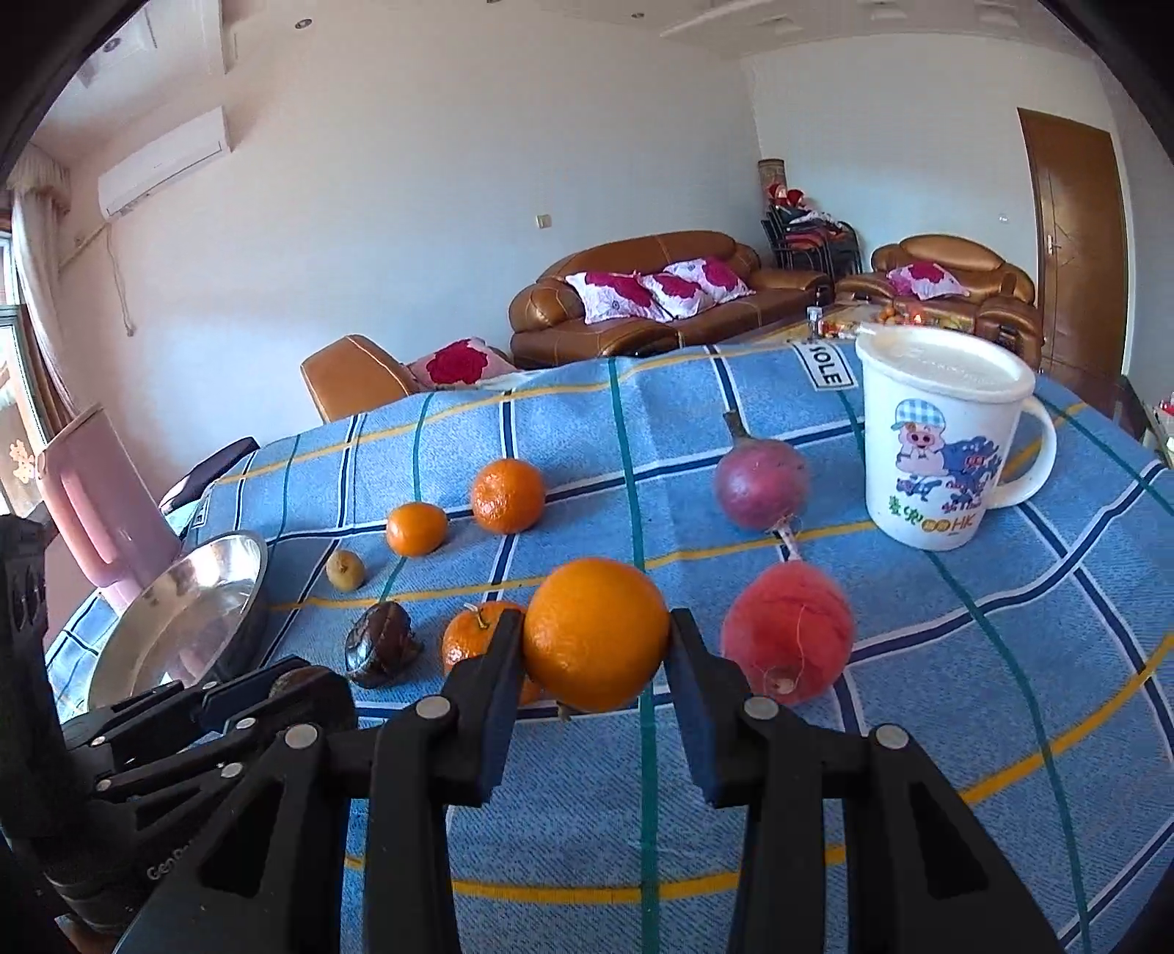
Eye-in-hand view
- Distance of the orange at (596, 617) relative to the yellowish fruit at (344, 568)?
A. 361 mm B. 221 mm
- B.
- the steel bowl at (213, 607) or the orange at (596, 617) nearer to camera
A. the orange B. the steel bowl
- A.
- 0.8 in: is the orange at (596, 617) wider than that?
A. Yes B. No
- A.
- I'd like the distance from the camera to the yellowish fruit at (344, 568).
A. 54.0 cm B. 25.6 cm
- B.
